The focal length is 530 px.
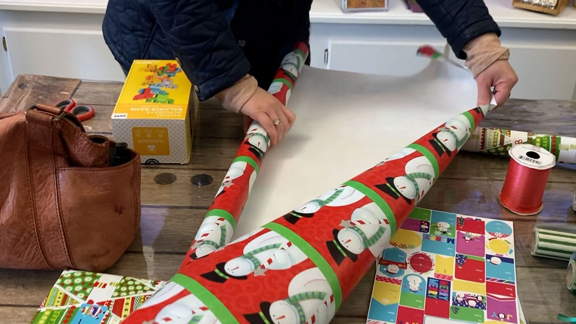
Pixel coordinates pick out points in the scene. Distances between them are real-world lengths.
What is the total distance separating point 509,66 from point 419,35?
3.83 feet

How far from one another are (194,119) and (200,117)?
0.06m

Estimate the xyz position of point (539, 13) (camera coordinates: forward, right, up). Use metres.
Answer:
(2.18, 1.04, 0.62)

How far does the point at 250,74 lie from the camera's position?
127 centimetres

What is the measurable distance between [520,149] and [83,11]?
1.88 meters

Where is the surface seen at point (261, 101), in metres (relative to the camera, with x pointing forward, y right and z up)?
(1.00, -0.05, 0.11)

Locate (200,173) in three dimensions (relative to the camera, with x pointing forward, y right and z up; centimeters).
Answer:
(104, -17, -2)

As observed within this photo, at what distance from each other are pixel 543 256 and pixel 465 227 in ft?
0.42

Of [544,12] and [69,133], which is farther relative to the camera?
[544,12]

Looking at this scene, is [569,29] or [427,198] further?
[569,29]

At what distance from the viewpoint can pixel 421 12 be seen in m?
2.14

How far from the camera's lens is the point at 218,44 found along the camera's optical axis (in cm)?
97

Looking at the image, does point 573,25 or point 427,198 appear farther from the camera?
point 573,25

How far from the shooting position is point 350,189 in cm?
78

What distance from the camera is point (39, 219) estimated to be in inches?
29.8

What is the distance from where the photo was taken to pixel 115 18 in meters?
1.24

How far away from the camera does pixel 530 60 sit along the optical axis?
2.27m

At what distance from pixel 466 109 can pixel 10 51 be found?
2048 millimetres

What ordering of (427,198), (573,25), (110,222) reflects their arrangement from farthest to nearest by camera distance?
(573,25), (427,198), (110,222)

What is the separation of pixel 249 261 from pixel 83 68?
202 cm

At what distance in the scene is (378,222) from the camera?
75 centimetres

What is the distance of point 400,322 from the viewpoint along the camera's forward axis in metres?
0.72

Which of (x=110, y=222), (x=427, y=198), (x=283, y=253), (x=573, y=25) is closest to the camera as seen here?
(x=283, y=253)
